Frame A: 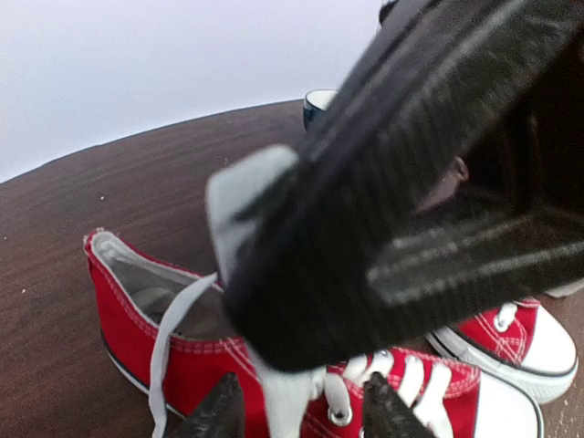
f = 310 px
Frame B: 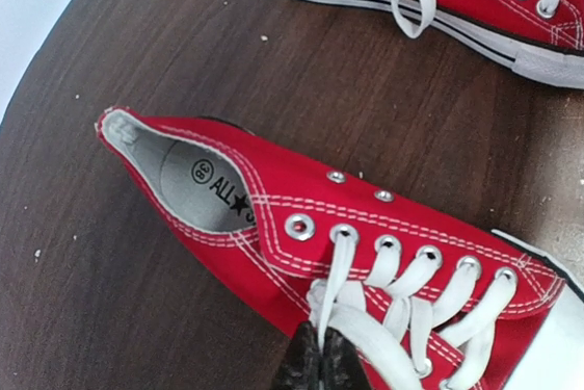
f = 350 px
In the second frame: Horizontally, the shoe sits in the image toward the right.
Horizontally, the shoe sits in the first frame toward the left.
